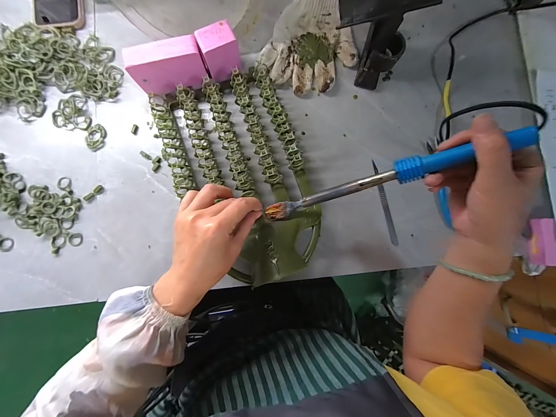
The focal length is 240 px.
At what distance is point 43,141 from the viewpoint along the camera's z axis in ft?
1.272

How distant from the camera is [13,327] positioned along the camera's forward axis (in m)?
1.096

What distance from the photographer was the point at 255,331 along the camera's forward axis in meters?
0.360

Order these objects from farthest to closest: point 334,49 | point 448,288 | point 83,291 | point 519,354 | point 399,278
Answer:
point 399,278, point 519,354, point 334,49, point 83,291, point 448,288

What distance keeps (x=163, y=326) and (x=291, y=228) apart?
18.8cm

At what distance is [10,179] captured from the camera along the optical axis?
37.2 centimetres

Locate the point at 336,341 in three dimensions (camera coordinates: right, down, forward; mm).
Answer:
(81, 185, 329)

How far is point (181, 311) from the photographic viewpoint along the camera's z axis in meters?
0.253

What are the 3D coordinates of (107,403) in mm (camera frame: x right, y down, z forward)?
(-165, 189, 229)

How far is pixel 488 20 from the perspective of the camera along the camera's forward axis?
44.8 centimetres

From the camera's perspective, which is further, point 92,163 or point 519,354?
point 519,354

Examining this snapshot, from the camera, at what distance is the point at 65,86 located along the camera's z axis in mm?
396

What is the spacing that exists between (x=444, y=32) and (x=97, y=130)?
0.642 m

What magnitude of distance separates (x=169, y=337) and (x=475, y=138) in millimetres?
354

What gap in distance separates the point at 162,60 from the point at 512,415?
1.939 feet

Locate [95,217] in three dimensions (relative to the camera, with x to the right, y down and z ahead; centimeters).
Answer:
(-29.2, 1.5, 37.6)

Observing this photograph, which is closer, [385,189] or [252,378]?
[252,378]

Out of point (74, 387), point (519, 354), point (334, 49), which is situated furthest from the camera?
point (519, 354)

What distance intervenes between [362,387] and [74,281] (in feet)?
1.402

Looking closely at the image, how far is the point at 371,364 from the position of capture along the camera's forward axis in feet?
0.896

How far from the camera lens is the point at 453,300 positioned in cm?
28.9

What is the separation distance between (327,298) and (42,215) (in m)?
0.506

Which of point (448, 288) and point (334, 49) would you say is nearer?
point (448, 288)
